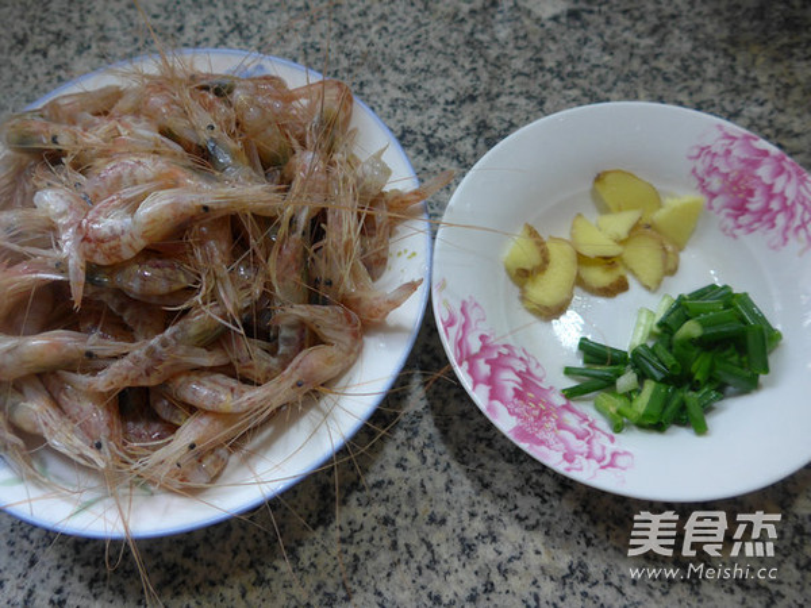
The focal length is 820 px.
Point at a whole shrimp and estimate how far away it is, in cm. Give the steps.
Location: (257, 399)
Edge pixels: (143, 477), (357, 318)
Span in the image = sqrt((357 - 143)^2 + (477 - 318)^2) = 267 px
True span ≈ 10.5 cm
Depth = focal length * true span / span in the image = 820 * 10.5 / 267 = 32.2 cm
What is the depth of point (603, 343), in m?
0.372
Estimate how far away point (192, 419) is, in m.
0.325
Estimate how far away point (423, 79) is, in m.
0.445
